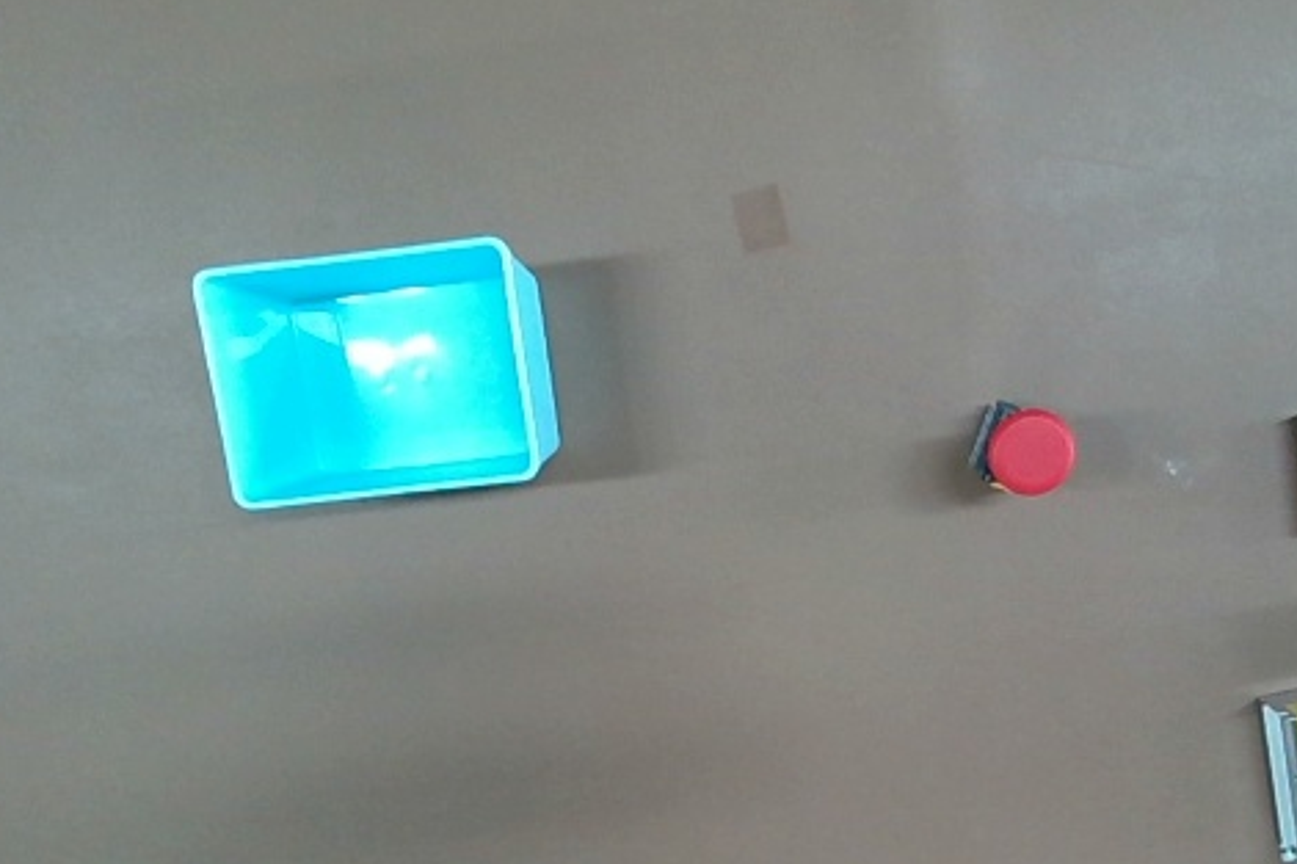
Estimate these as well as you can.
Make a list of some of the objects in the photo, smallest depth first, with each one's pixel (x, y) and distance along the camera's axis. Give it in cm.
- red push button: [1030, 451], 48.0 cm
- blue plastic bin: [404, 368], 55.0 cm

